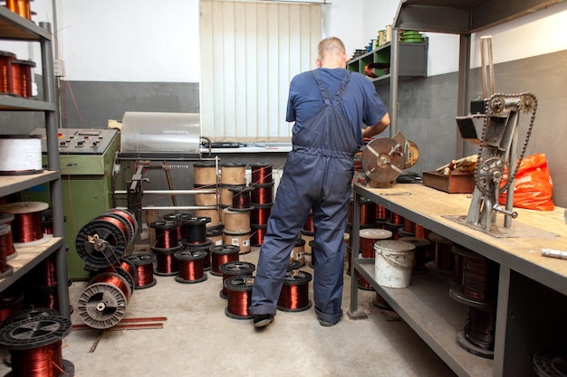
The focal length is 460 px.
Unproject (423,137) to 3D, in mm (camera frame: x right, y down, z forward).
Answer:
(1344, -487, 4387)

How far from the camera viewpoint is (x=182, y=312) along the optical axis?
3287 millimetres

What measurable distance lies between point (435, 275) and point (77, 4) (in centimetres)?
527

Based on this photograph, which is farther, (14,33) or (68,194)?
(68,194)

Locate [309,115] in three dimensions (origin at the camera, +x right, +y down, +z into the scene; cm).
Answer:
(16, -47, 291)

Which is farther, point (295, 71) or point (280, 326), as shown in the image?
point (295, 71)

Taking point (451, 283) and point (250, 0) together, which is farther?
point (250, 0)

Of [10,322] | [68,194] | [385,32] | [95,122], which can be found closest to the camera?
[10,322]

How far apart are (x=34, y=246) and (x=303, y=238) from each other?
2.48 meters

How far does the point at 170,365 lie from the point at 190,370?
13 centimetres

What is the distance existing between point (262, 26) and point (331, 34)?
969 millimetres

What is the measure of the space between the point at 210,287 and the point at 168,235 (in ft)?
2.01

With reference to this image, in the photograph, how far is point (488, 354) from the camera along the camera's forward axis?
73.1 inches

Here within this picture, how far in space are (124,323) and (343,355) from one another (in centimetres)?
148

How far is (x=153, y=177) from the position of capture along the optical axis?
602 cm

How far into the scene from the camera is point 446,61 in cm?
399

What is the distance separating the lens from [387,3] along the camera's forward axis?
5.32m

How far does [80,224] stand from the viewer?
3.83 metres

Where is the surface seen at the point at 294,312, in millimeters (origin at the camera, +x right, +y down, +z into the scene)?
(81, 886, 3262)

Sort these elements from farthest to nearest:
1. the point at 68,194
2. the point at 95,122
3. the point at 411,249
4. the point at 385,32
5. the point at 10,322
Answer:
the point at 95,122 > the point at 385,32 > the point at 68,194 > the point at 411,249 > the point at 10,322

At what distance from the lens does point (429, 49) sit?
422cm

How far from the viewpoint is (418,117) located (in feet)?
14.6

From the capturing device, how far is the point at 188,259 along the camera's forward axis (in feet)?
12.5
